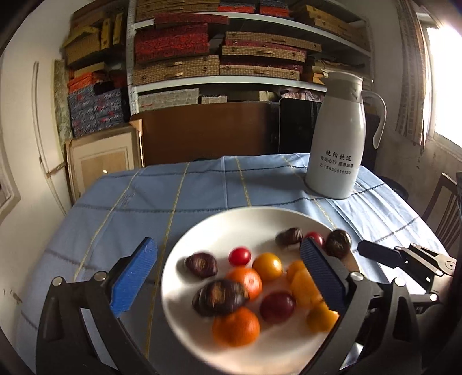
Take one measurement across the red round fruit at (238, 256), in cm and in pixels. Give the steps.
True span ≈ 2.9 cm
Edge pixels: (228, 256), (251, 256)
Span in the image = 251 - 228 = 23 px
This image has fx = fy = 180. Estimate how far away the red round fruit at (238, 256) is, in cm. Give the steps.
Distance = focal length × true span / span in the image = 180 × 2.9 / 23 = 22.7 cm
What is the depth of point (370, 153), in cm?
109.4
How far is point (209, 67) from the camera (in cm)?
86.5
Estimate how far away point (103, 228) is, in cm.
29.2
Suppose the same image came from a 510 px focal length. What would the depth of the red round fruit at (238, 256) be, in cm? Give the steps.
Distance = focal length × true span / span in the image = 510 × 2.9 / 23 = 64.3 cm
